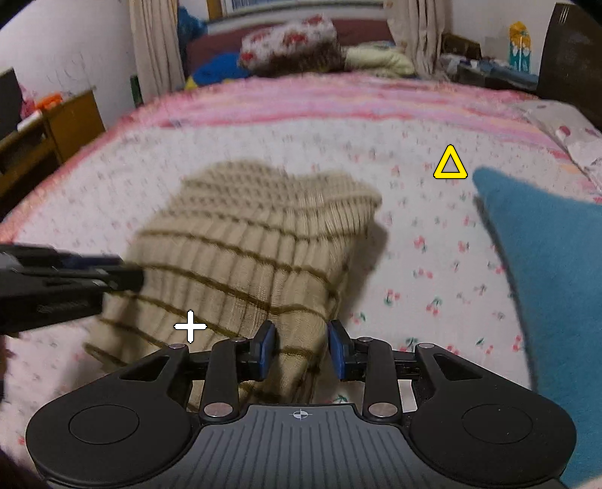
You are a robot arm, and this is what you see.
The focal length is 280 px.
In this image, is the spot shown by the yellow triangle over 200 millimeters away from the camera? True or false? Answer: True.
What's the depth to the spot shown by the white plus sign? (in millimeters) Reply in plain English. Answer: The range from the camera to the spot shown by the white plus sign is 159 millimeters.
